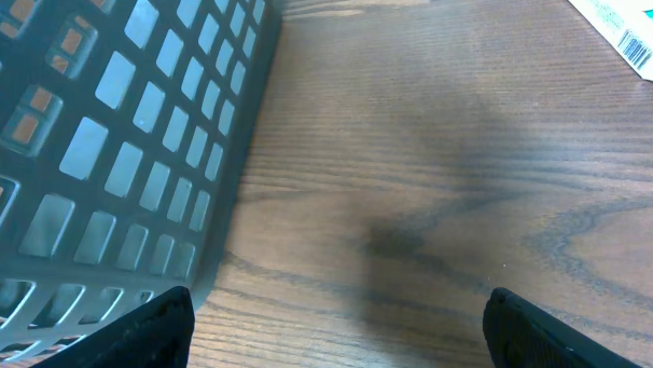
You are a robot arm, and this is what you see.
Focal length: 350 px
Query: Which is at a greater distance from the camera, pixel column 615, row 250 or pixel column 324, row 124?
a) pixel column 615, row 250
b) pixel column 324, row 124
Result: b
Query: Between pixel column 615, row 250 and pixel column 575, row 187, what's the distance?
a) 41 millimeters
b) 9 millimeters
c) 4 millimeters
d) 19 millimeters
Result: a
Query: distance camera pixel column 194, row 355
a) 244 millimeters
b) 506 millimeters
c) 170 millimeters
d) 352 millimeters
Result: a
